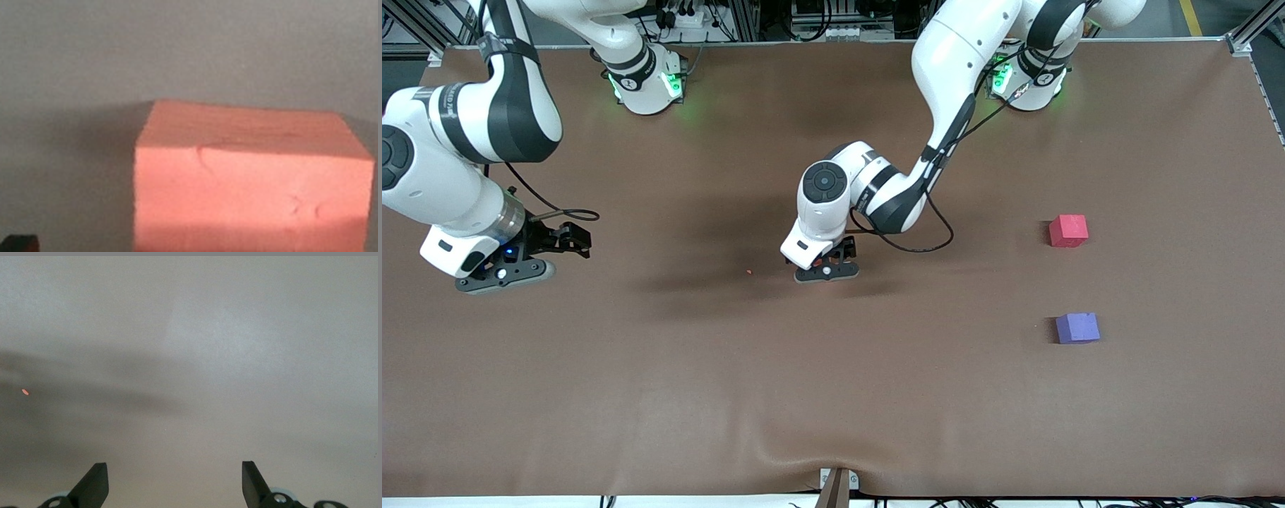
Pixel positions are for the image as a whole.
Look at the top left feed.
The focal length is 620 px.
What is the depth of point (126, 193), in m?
0.209
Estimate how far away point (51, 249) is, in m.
0.210
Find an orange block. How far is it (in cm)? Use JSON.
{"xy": [249, 244], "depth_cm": 14.8}
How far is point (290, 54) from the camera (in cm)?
20.8
